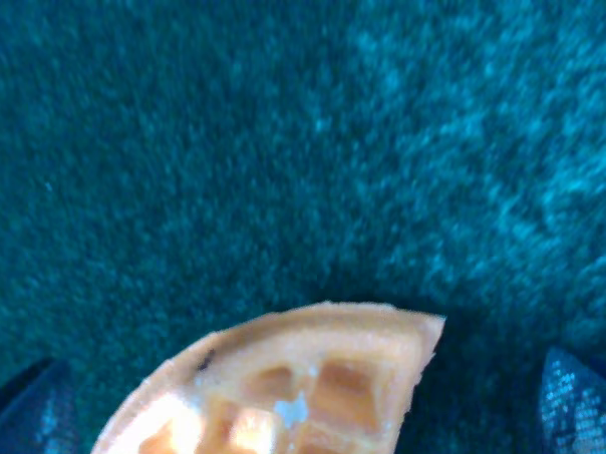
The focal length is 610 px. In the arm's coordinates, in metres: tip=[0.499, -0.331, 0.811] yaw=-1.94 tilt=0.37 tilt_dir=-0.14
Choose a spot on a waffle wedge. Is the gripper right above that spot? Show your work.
Waffle wedge: at (276, 411)
Where the gripper would land: (303, 358)
Error right in the image: about -0.007 m
Error up in the image: about -0.013 m
Image right, in the arm's axes = (cos(yaw), sin(yaw)) = (cos(-1.94), sin(-1.94)) = (-0.361, -0.933)
Image up, in the arm's axes = (-sin(yaw), cos(yaw)) = (0.933, -0.361)
Move = error right * image right + error up * image up = -0.007 * (-0.361, -0.933) + (-0.013) * (0.933, -0.361) = (-0.010, 0.011) m
Goal = tip + move = (0.499, -0.331) + (-0.010, 0.011) = (0.489, -0.320) m
Distance to move = sqrt((-0.010)^2 + 0.011^2) = 0.015 m
Lined up (within 0.02 m)? 0.015 < 0.02, so yes
